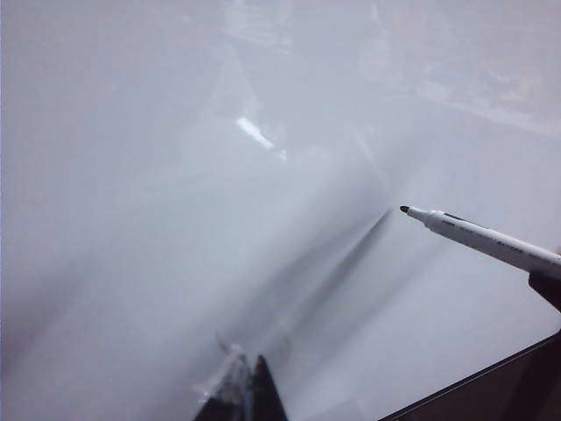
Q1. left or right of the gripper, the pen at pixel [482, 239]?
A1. Right

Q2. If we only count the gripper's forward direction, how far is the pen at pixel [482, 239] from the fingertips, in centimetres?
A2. 13.0 cm

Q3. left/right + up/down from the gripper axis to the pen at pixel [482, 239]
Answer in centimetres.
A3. Right: 12.0 cm, down: 4.6 cm

